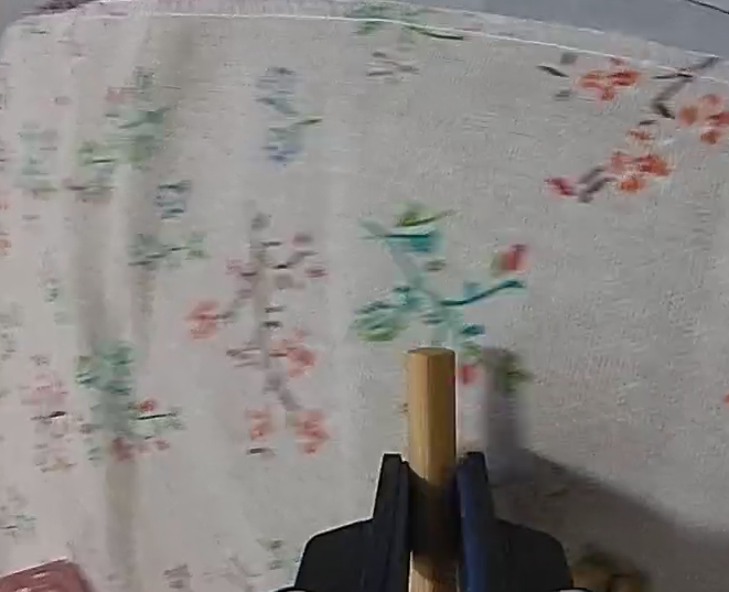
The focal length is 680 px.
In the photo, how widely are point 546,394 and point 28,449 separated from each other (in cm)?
25.1

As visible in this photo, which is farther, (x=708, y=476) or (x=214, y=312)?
(x=214, y=312)

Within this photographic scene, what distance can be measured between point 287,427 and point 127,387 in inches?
2.81

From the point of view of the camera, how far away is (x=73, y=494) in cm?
24.7

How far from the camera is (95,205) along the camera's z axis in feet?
0.664

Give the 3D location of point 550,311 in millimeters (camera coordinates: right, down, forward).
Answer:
(32, 3, 115)

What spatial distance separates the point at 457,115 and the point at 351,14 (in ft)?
0.133

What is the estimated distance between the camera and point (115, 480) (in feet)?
0.708

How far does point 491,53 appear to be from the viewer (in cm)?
12.5

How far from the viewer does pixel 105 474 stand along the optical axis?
0.218 meters

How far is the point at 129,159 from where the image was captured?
189 mm

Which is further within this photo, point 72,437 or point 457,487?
point 72,437

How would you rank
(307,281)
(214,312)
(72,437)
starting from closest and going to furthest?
(307,281)
(214,312)
(72,437)

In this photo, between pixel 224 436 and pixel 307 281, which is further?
pixel 224 436

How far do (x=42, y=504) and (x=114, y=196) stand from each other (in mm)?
163

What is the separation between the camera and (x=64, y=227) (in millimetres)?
220

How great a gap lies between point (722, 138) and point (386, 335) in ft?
0.248

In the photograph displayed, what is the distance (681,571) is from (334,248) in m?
0.095

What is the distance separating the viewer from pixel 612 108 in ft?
0.357

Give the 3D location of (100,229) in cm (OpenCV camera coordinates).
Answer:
(-8.3, -2.1, 20.2)

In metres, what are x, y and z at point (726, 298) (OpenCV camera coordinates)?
(0.056, 0.000, 0.096)

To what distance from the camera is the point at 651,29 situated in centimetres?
34.3

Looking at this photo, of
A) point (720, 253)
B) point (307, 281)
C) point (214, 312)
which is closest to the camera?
point (720, 253)
